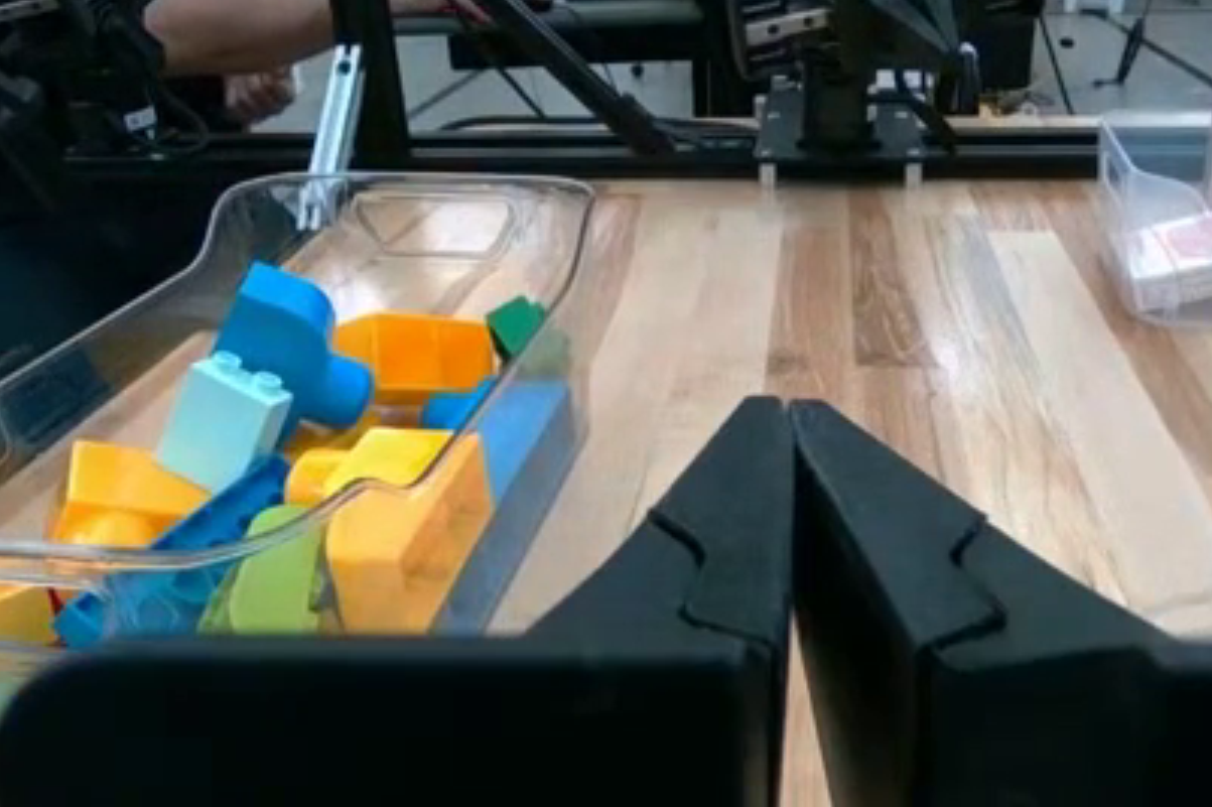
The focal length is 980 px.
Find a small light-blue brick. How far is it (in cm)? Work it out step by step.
Position in the image: (234, 403)
Opposite edges: (199, 481), (248, 374)
Apparent size = √((248 - 199)² + (481 - 374)²) = 118 px
Physical size ≈ 3.9 cm
Depth = focal length × physical size / apparent size = 980 × 3.9 / 118 = 32.4 cm
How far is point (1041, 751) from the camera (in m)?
0.045
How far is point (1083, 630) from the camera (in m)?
0.059
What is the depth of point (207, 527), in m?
0.295
